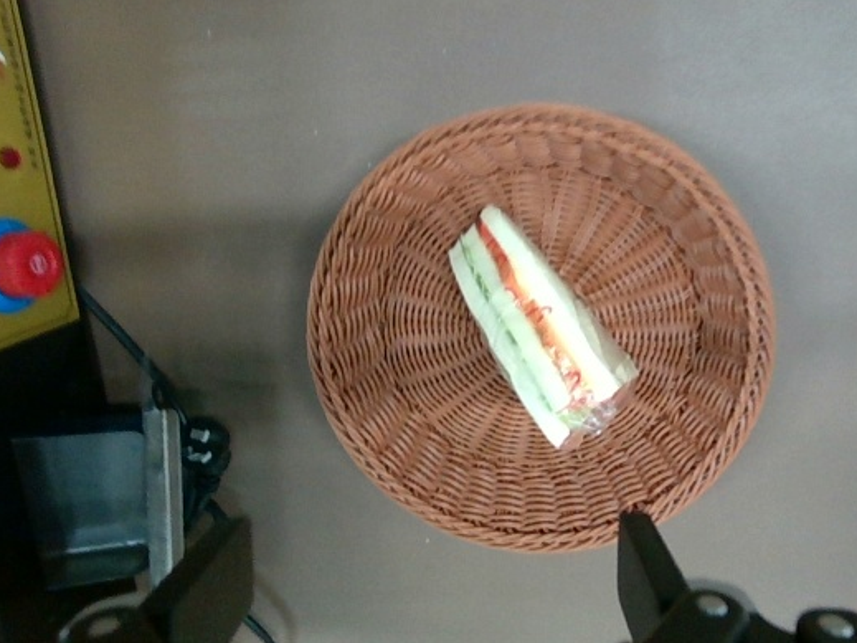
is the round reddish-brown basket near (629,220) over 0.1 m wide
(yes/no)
Yes
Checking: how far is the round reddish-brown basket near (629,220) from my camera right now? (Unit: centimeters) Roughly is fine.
42 cm
